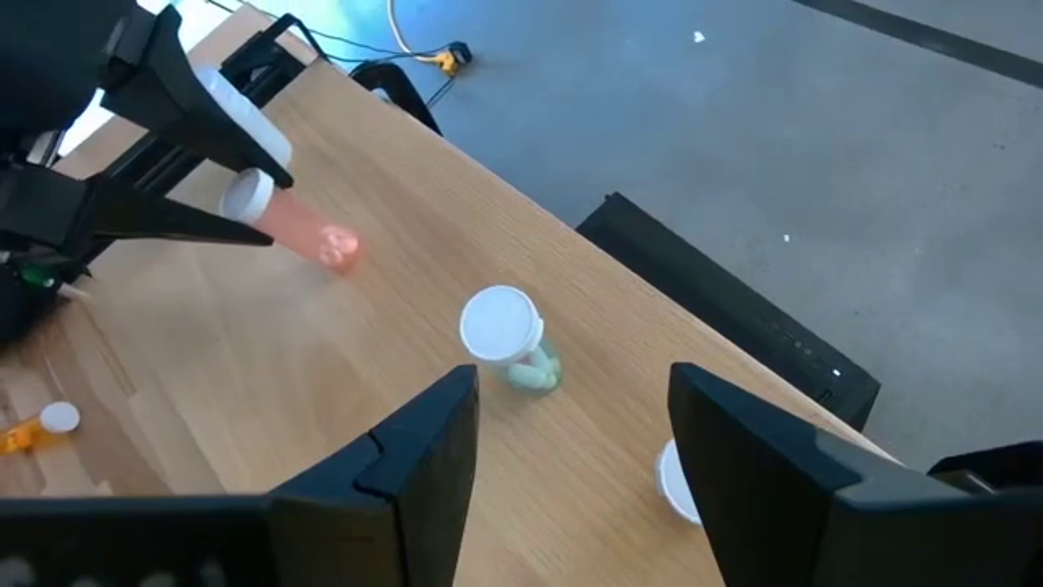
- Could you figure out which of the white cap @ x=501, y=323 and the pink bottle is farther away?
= pink bottle
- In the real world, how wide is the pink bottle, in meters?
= 0.025
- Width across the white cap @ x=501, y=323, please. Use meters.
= 0.027
